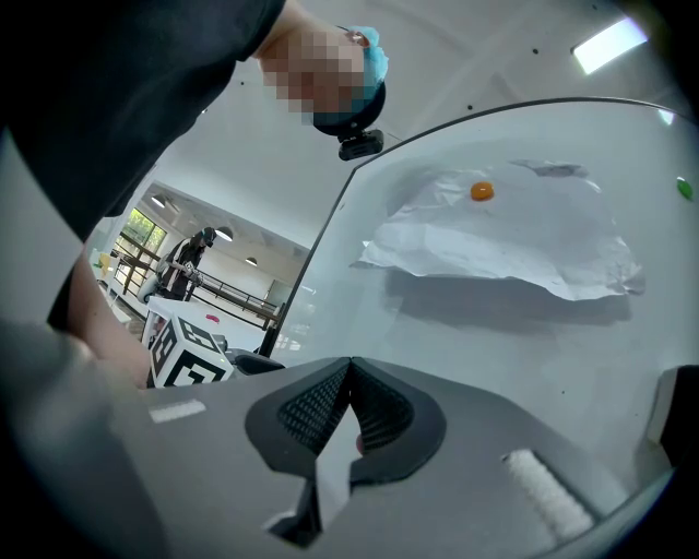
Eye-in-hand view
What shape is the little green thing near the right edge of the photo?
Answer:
Oval, like a small leaf
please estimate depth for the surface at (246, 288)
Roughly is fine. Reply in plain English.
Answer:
The surface at (246, 288) is at a depth of 4227 millimeters.
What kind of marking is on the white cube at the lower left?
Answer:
Black square marker patterns
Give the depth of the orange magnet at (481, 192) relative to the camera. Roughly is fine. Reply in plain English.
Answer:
Along the camera's viewing axis, the orange magnet at (481, 192) is 166 millimeters out.
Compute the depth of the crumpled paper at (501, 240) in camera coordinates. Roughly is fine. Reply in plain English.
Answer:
The crumpled paper at (501, 240) has a depth from the camera of 130 millimeters.
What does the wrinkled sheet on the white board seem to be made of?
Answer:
Paper
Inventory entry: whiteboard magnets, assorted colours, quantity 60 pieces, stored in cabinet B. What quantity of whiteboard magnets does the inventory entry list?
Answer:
60 pieces
